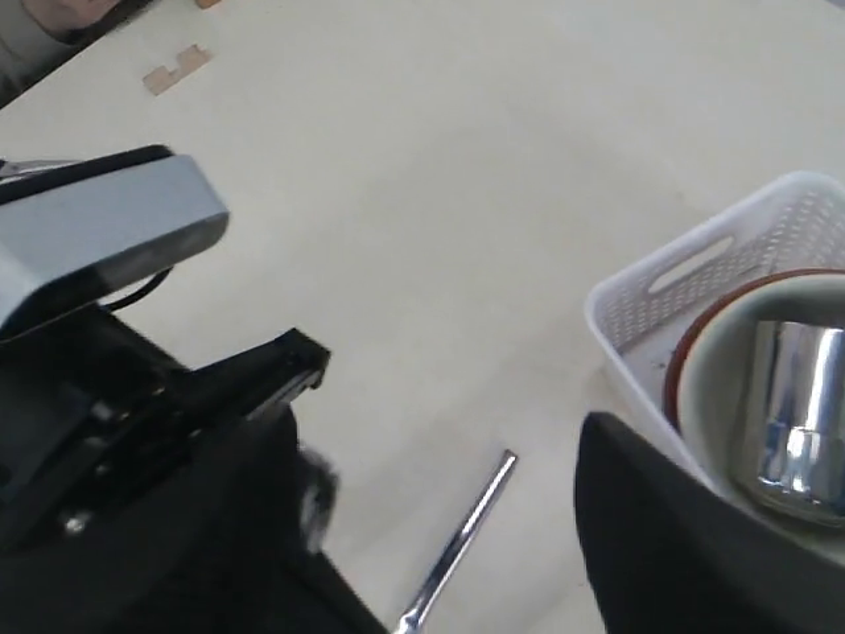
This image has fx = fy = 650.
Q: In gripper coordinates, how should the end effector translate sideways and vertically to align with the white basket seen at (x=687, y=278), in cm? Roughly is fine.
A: Shift 15 centimetres right and 5 centimetres down.
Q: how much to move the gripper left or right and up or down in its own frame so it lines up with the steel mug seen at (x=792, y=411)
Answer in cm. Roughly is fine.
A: It's 16 centimetres right and 8 centimetres down.
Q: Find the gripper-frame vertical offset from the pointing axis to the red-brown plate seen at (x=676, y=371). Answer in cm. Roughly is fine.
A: Go 9 centimetres down.
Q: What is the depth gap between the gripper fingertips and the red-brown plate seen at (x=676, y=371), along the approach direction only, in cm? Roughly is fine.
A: Looks like 21 centimetres.
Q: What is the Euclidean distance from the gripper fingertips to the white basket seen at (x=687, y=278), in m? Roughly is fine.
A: 0.29 metres, roughly.
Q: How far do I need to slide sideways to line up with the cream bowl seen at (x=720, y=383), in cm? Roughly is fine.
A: It's 15 centimetres right.
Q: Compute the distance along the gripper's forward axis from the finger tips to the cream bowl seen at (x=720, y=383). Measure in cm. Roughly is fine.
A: I'd say 19 centimetres.
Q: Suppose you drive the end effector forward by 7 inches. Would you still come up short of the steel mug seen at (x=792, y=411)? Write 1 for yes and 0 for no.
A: 0
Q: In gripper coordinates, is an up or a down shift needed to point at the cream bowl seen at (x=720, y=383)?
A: Move the gripper down.
